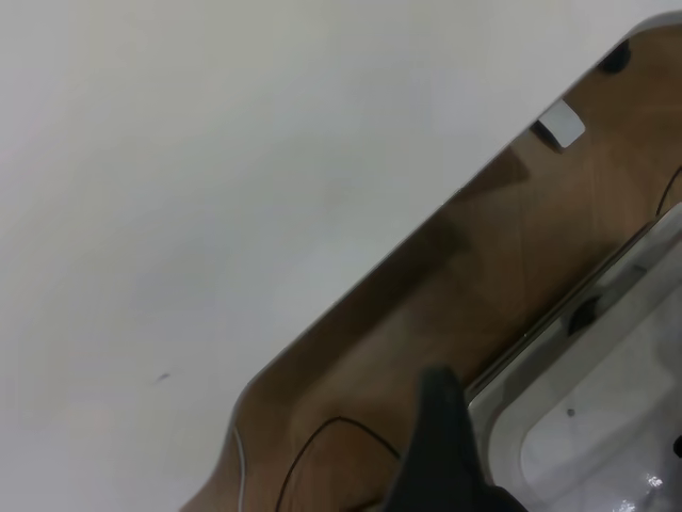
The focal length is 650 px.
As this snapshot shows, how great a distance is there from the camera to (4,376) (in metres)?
0.38

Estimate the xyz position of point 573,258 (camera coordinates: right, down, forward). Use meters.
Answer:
(0.401, -0.008, 1.166)

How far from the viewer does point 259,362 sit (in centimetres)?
38.4

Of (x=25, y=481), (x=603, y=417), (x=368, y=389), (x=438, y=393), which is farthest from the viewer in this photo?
(x=368, y=389)

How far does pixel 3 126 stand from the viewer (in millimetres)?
411

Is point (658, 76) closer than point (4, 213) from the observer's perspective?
No

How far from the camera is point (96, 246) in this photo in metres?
0.39

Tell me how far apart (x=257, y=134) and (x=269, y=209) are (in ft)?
0.17

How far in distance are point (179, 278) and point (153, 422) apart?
0.08 meters

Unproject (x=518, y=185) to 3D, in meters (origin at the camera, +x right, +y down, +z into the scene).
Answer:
(0.313, -0.143, 1.203)

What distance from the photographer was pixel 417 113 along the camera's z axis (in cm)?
43.1

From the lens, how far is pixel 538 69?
44.0 cm

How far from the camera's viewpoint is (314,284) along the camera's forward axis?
15.78 inches

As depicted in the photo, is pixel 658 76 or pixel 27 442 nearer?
pixel 27 442

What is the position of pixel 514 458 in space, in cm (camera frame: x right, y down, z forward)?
(14.9, 17.5, 58.9)

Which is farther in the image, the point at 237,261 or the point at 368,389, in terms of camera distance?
the point at 368,389

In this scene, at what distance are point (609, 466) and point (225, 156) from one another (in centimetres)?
43.3

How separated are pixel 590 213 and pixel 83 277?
100.7 centimetres

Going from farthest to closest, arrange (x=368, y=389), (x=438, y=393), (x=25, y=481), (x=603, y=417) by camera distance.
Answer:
(x=368, y=389) → (x=603, y=417) → (x=25, y=481) → (x=438, y=393)

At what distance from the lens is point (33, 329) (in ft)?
1.25

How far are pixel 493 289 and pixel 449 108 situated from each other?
0.75 metres

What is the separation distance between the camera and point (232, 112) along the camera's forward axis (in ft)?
1.39

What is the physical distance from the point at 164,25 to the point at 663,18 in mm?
337
